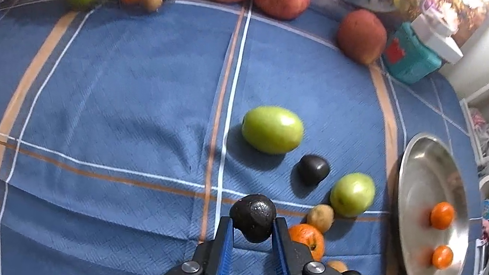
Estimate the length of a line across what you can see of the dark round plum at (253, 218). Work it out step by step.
Real span ~ 2.5 cm
Endpoints: (241, 231), (271, 200)
Span in the image = sqrt((271 - 241)**2 + (231 - 200)**2) = 43 px
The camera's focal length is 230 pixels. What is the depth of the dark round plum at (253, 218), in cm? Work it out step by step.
Distance from the camera = focal length * real span / span in the image = 230 * 2.5 / 43 = 13.4 cm
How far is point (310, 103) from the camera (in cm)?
22.9
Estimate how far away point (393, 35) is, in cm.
29.1
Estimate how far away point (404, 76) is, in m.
0.305
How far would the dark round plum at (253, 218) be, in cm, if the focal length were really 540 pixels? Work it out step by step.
Distance from the camera = focal length * real span / span in the image = 540 * 2.5 / 43 = 31.4 cm
